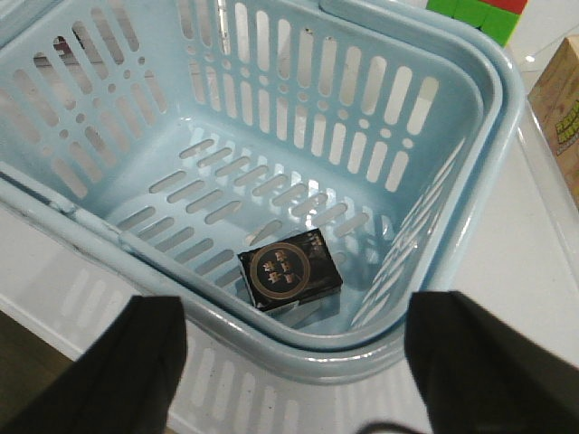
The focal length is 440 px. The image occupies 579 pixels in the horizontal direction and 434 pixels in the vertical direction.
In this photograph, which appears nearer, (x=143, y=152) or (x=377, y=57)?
(x=377, y=57)

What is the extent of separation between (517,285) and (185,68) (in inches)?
14.03

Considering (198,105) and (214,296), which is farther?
(198,105)

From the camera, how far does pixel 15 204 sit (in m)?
0.227

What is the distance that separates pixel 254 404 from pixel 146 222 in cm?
18.6

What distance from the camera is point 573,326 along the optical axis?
0.371 meters

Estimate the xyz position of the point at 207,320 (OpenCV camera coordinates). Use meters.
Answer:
(-0.034, 0.050, 0.195)

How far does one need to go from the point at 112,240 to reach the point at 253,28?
20.7 cm

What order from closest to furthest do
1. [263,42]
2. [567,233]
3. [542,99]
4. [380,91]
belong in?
[380,91]
[263,42]
[567,233]
[542,99]

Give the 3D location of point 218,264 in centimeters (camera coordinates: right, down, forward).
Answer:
(-6.0, 5.1, 39.1)

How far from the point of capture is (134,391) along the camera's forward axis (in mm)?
77

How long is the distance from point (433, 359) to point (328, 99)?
0.292 m

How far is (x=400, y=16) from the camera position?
28.2 centimetres

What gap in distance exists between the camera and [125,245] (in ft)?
0.695

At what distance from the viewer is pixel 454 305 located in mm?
101

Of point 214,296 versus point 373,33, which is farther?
point 373,33

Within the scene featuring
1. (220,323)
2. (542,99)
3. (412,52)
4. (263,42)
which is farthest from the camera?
(542,99)

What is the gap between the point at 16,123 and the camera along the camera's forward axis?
0.309 m

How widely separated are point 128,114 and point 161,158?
0.052 metres

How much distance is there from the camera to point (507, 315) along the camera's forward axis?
0.376 meters

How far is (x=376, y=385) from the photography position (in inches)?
13.82

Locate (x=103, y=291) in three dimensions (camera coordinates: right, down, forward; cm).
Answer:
(-15.9, 7.4, 39.0)

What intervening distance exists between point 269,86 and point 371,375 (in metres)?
0.270
